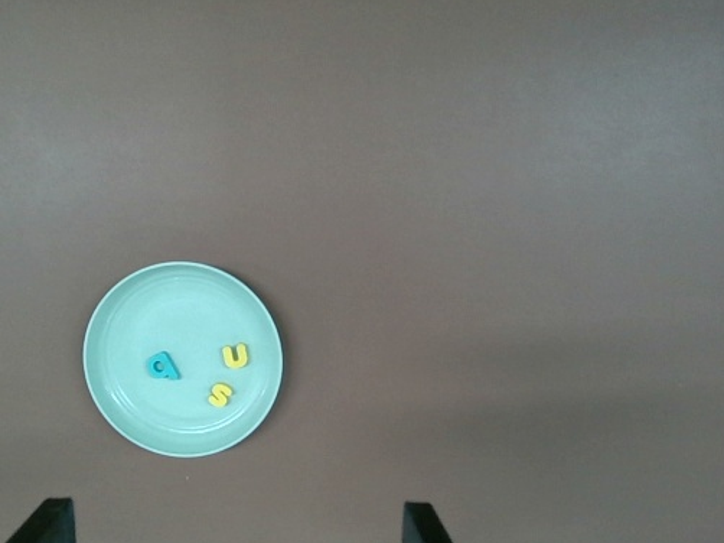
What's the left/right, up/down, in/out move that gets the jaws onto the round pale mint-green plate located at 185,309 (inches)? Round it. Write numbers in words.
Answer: Left: three inches, then up: one inch, then forward: sixteen inches
